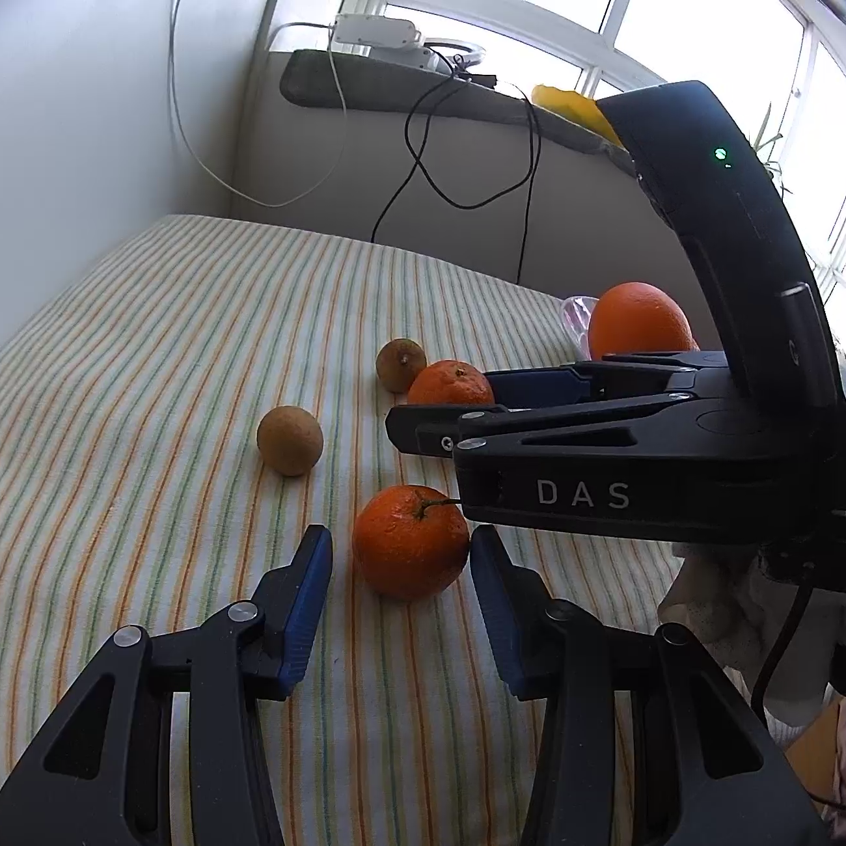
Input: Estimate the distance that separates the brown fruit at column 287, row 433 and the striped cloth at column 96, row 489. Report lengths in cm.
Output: Roughly 8 centimeters.
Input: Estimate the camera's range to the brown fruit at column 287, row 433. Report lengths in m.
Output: It's roughly 0.14 meters from the lens.
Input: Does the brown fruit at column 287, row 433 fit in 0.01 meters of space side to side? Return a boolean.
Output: False
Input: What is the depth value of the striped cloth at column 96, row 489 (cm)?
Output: Roughly 12 centimeters.
